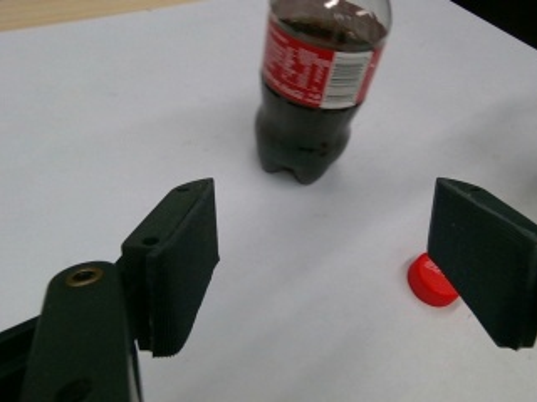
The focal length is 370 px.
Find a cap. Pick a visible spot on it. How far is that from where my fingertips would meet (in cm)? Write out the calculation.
Where the fingertips would meet: pixel (333, 207), depth ≈ 11.2 cm
Cap: pixel (430, 278), depth ≈ 20.0 cm
Forward = object depth − fingertip depth = 20.0 − 11.2 = 8.8 cm
Right of the fingertips ≈ 6.2 cm
Down from the fingertips ≈ 4.1 cm
Straight-line distance = √(forward² + right² + down²) = √(8.8² + 6.2² + 4.1²) = 11.5 cm
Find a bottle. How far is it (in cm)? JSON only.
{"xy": [319, 92], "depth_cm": 18.2}
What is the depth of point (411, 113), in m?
0.319
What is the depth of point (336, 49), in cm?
16.8
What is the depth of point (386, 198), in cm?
24.9
